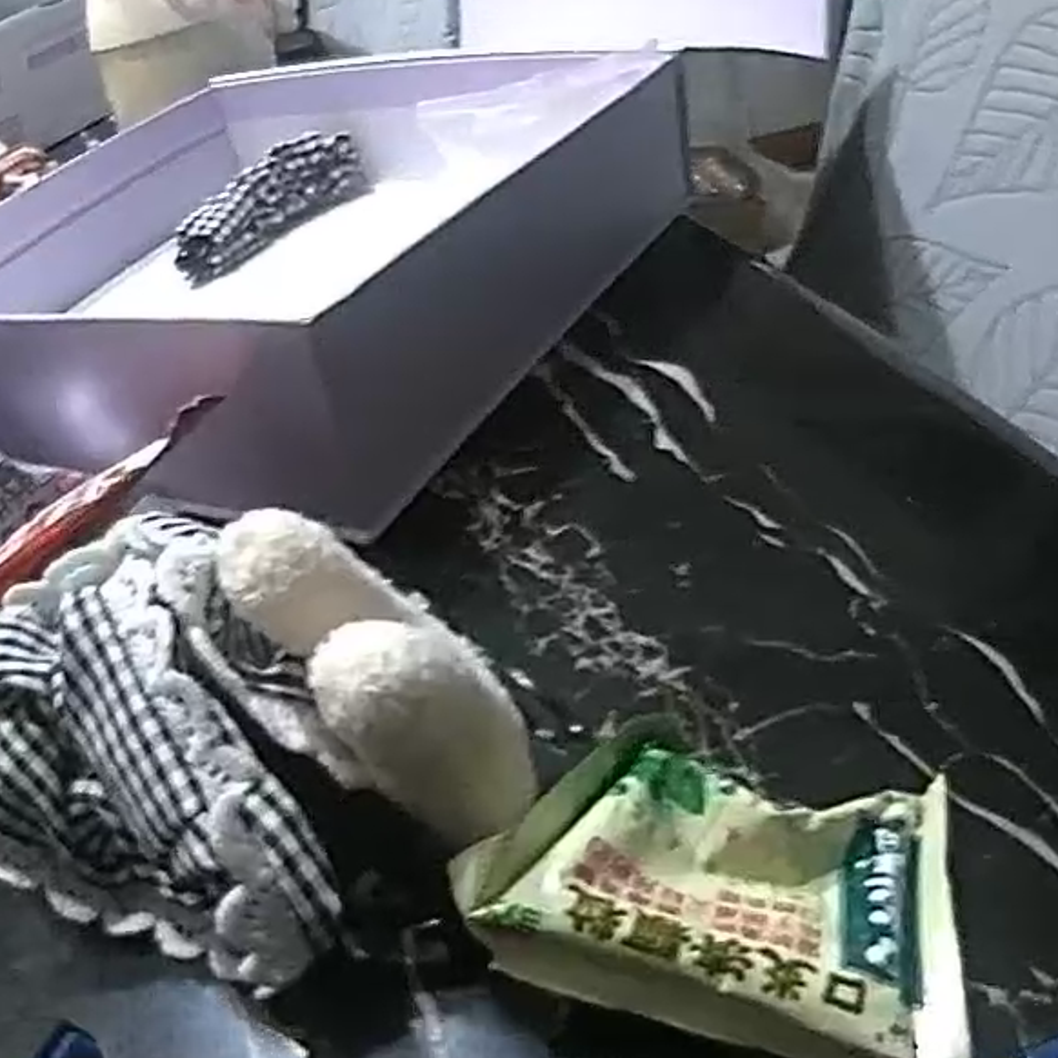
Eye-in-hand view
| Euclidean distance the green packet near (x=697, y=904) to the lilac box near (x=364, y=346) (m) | 0.15 |
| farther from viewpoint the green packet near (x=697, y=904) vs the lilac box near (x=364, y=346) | lilac box |
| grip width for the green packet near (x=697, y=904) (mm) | 37 |
